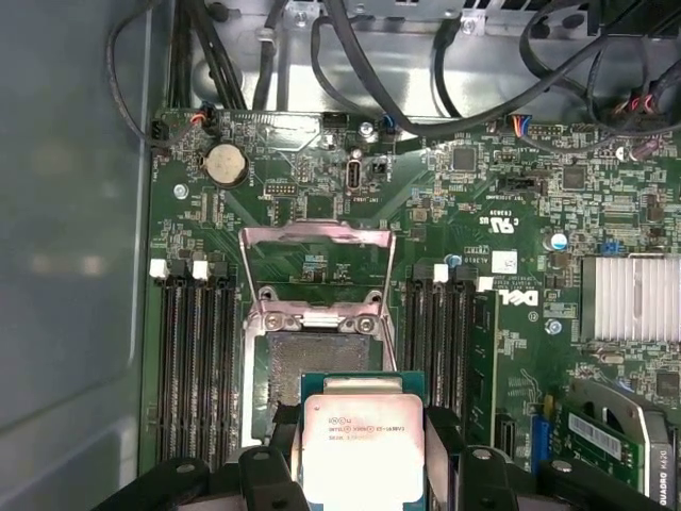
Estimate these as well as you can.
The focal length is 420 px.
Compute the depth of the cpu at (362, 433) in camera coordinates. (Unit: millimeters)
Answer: 149 mm
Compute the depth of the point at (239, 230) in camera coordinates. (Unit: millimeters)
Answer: 219 mm
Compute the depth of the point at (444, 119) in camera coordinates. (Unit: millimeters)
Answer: 220 mm
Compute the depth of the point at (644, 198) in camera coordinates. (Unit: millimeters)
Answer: 221 mm
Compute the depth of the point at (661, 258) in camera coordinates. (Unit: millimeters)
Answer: 217 mm
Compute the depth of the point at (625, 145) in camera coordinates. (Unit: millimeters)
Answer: 222 mm
